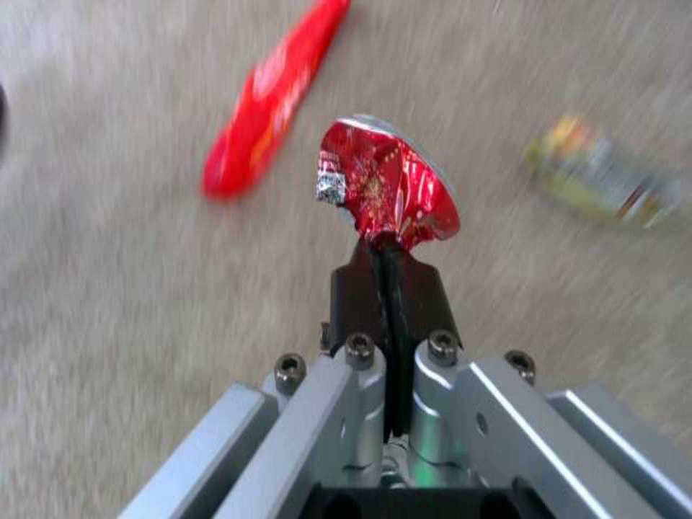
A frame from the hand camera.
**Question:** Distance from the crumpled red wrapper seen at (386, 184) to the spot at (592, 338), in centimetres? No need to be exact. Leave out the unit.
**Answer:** 21

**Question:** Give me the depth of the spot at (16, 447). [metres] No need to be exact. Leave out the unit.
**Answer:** 0.33

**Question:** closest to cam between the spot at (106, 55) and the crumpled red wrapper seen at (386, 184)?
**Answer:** crumpled red wrapper seen at (386, 184)

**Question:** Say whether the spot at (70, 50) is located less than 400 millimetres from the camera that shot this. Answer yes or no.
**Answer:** No.

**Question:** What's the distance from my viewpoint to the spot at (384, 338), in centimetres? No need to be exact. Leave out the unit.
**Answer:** 10

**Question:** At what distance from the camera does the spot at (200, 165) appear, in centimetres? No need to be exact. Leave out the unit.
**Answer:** 38

